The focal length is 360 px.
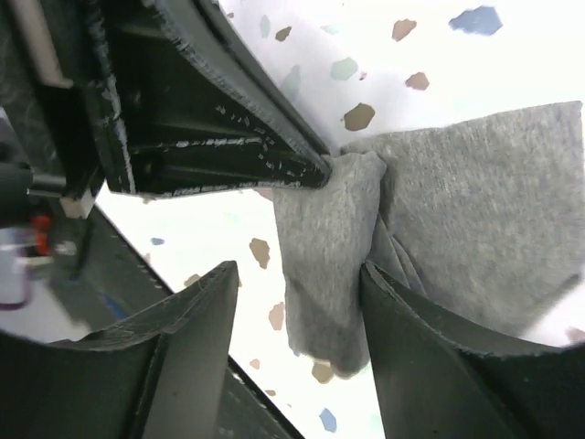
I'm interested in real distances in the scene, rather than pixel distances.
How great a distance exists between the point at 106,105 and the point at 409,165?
0.12 meters

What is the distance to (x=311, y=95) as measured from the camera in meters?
0.19

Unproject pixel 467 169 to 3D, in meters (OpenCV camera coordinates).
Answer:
(0.068, -0.022, 0.145)

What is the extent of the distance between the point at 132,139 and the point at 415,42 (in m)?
0.12

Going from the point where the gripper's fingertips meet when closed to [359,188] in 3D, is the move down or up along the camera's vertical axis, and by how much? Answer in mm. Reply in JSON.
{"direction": "up", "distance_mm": 33}

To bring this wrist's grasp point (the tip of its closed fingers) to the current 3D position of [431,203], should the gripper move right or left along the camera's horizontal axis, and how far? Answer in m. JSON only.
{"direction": "right", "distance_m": 0.058}

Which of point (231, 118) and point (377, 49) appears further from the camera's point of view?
point (377, 49)

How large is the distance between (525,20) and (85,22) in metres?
0.15

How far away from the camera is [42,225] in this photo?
0.35 metres

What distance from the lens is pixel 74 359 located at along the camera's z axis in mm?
44

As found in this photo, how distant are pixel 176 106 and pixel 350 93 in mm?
88

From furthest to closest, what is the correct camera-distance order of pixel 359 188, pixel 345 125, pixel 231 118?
pixel 345 125
pixel 359 188
pixel 231 118

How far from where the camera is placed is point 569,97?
0.13 m

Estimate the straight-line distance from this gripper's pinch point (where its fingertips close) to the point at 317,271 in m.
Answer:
0.01

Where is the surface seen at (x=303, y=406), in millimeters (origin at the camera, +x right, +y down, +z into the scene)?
(2, 112, 220)

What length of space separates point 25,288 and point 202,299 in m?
0.43

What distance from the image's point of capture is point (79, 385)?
0.163ft

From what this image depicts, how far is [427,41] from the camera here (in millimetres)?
153

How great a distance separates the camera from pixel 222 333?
0.12 metres

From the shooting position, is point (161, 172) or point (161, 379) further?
point (161, 172)

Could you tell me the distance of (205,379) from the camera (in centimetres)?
10.1

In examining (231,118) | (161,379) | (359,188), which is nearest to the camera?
(161,379)

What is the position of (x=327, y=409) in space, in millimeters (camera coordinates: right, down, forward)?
(16, 108, 210)

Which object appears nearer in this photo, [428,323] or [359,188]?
[428,323]

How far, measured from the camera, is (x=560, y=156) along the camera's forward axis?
13.1 cm

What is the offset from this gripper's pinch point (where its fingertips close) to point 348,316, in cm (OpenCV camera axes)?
(2.2, 2.0, 0.0)

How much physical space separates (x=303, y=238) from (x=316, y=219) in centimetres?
1.0
